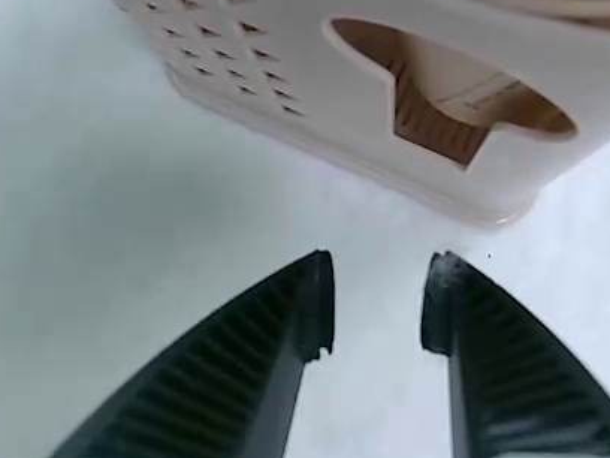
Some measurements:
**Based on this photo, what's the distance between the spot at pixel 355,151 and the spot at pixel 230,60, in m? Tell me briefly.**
About 0.058 m apart.

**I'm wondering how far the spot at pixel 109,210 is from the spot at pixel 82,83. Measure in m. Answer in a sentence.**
I'd say 0.052 m.

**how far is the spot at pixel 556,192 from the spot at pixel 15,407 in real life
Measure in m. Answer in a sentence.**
The distance is about 0.199 m.

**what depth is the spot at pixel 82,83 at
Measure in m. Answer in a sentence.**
It's 0.262 m away.

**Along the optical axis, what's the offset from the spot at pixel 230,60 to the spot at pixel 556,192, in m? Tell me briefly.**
By about 0.050 m.

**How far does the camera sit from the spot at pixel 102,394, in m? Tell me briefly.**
Close to 0.240 m.

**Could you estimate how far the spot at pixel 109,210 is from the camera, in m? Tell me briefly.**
Somewhere near 0.250 m.

